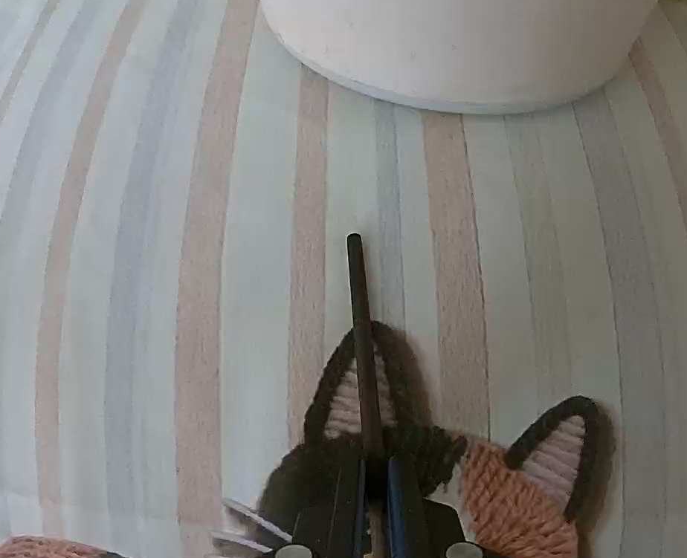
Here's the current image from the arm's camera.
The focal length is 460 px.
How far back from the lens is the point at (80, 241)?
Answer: about 15.9 cm
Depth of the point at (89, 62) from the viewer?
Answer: about 18.8 cm
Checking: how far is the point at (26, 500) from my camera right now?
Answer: about 13.4 cm
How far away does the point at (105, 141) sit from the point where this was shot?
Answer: about 17.1 cm
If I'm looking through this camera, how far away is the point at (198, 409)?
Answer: about 13.6 cm
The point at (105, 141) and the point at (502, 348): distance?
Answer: about 17.6 cm
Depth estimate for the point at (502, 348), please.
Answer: about 13.2 cm
